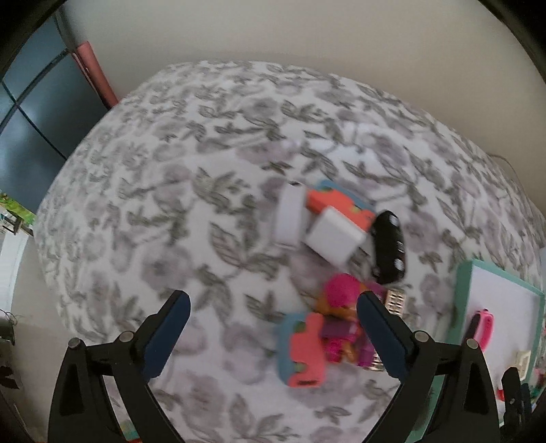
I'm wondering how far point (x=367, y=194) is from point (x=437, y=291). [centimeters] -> Around 14.3 centimeters, point to point.
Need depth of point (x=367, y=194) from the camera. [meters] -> 0.227 meters, roughly.
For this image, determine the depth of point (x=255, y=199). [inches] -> Point (x=255, y=199) sits about 9.3 inches away.
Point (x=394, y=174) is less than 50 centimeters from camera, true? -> Yes
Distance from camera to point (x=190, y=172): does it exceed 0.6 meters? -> No
